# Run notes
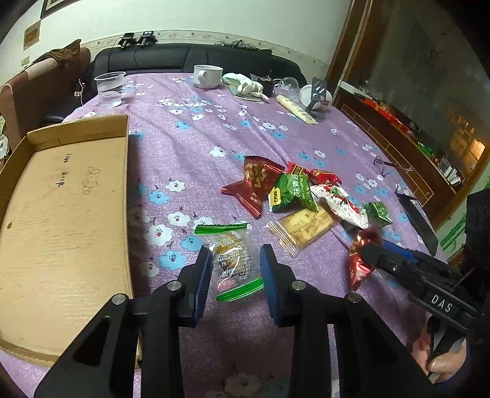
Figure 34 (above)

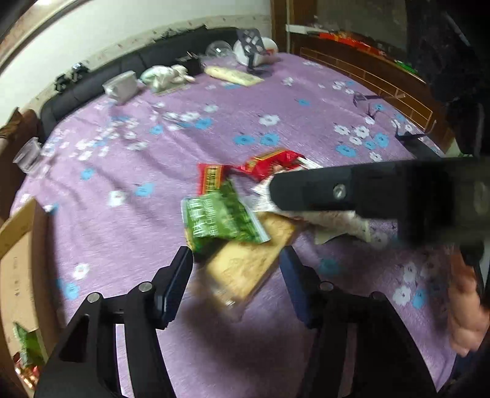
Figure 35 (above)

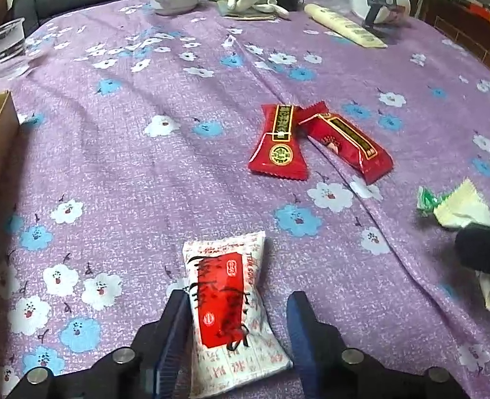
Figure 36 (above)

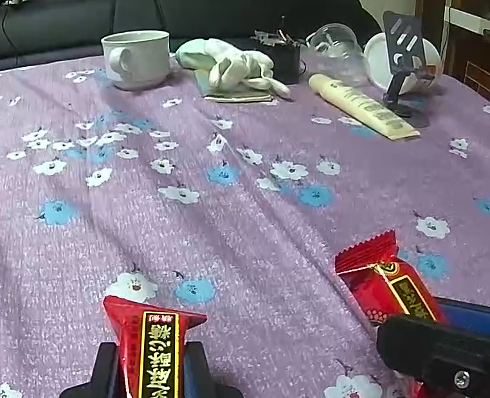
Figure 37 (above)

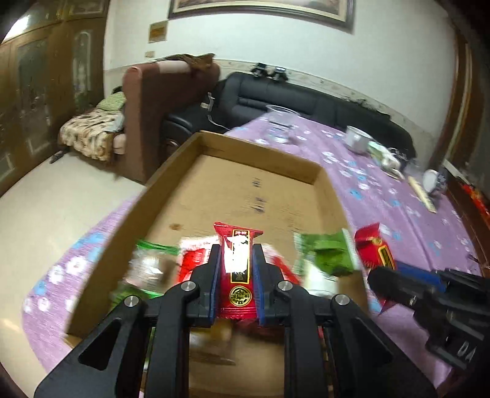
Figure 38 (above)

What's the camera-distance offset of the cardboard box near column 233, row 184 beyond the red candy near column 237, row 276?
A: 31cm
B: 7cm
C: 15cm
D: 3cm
C: 15cm
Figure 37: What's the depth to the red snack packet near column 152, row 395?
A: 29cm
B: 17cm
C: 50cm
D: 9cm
D: 9cm
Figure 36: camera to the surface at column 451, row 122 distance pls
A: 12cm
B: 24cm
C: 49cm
B: 24cm
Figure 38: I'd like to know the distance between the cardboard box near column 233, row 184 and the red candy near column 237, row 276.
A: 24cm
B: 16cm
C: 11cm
B: 16cm
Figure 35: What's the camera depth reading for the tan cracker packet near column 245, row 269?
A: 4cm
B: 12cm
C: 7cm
B: 12cm
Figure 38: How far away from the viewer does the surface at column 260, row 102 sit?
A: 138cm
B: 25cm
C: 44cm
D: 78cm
A: 138cm
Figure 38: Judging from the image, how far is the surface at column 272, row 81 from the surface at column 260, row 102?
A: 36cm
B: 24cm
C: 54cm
B: 24cm
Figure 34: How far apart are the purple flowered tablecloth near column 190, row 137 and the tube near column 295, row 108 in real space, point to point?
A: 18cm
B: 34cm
B: 34cm
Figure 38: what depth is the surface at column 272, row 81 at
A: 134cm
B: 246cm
A: 134cm
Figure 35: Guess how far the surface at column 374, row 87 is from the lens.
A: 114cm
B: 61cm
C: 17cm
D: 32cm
B: 61cm
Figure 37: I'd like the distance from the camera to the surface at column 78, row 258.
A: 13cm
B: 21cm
B: 21cm
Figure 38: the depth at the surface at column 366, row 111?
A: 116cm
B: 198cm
A: 116cm
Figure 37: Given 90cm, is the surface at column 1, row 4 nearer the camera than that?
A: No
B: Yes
A: No
